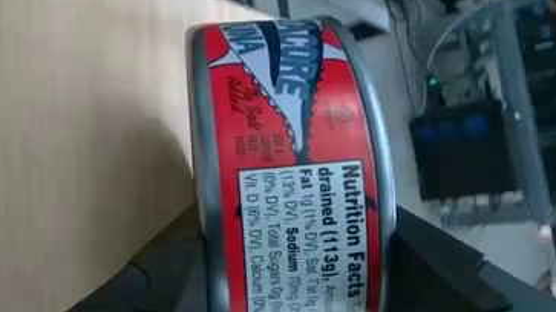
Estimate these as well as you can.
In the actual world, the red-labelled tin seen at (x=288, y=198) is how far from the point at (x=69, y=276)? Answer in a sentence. From the red-labelled tin seen at (x=288, y=198) to the point at (x=69, y=276) it is 7.6 cm.
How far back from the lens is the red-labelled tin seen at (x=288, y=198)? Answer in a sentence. The red-labelled tin seen at (x=288, y=198) sits 8.3 cm from the camera.
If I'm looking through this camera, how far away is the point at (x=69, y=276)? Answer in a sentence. From the viewpoint of this photo, the point at (x=69, y=276) is 12.8 cm away.
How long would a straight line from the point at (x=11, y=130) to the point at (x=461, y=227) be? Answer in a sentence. A string stretched from the point at (x=11, y=130) to the point at (x=461, y=227) would measure 335.0 cm.
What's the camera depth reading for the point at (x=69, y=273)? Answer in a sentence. From the lens, the point at (x=69, y=273) is about 12.8 cm away.
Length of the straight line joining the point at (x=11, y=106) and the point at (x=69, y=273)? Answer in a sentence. The point at (x=11, y=106) and the point at (x=69, y=273) sit about 4.6 cm from each other.
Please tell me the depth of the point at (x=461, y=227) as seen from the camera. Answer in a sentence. The scene depth at the point at (x=461, y=227) is 321.0 cm.
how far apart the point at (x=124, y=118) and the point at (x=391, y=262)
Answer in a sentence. Measured point to point, the point at (x=124, y=118) and the point at (x=391, y=262) are 9.5 cm apart.
